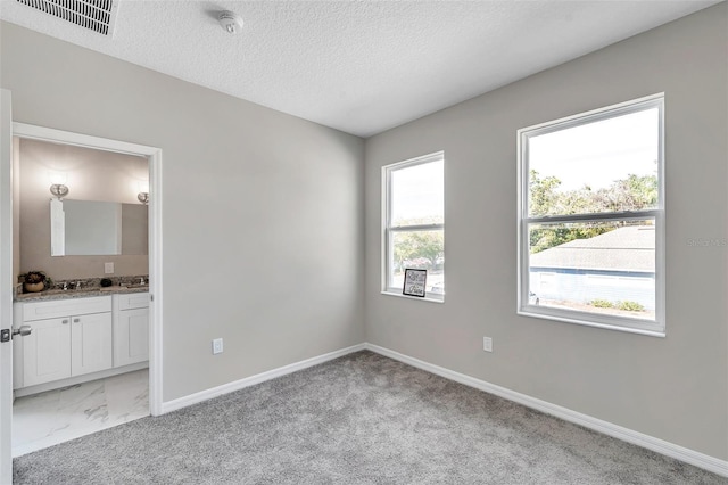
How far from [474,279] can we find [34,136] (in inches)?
133

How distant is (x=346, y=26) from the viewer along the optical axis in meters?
2.04

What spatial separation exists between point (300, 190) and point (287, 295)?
1.10 metres

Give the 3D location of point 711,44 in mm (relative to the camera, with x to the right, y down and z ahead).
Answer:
(1974, -1121, 1879)

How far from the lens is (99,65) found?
7.60 ft

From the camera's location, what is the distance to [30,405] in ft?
8.65

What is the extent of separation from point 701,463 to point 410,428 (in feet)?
5.48

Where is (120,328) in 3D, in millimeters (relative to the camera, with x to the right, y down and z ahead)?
(-2390, 841, 3240)

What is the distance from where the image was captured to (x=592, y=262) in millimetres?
2391

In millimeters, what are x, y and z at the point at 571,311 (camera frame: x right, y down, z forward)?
(1552, 514, 2473)

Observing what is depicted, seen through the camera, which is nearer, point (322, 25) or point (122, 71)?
point (322, 25)

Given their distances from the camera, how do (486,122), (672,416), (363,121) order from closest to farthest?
(672,416)
(486,122)
(363,121)

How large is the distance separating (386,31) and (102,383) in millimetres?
3845

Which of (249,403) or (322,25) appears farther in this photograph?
(249,403)

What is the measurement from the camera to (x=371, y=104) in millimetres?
3154

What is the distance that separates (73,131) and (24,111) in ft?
0.79

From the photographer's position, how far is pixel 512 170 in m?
2.74

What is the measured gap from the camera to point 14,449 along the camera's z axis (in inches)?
81.6

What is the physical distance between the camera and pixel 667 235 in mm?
2029

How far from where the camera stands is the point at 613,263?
229cm

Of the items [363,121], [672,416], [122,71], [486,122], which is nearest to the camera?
[672,416]

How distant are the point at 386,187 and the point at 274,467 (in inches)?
115
